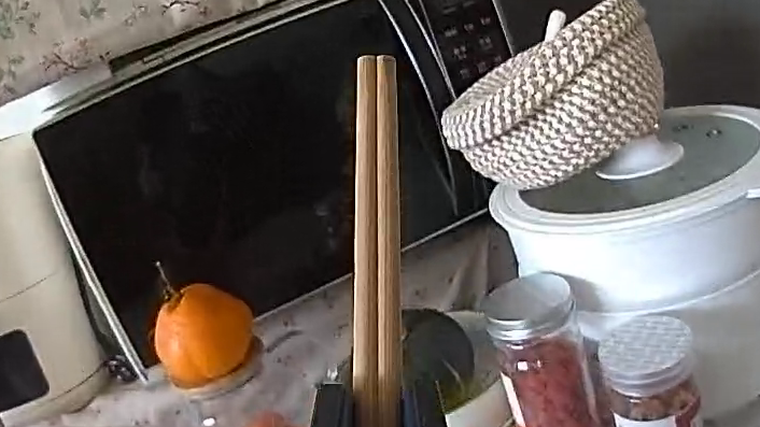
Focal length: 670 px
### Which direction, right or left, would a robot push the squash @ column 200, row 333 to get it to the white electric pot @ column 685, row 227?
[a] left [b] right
b

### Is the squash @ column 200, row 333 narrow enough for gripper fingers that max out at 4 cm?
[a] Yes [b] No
b

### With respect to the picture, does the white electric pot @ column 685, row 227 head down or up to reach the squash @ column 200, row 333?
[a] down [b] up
a

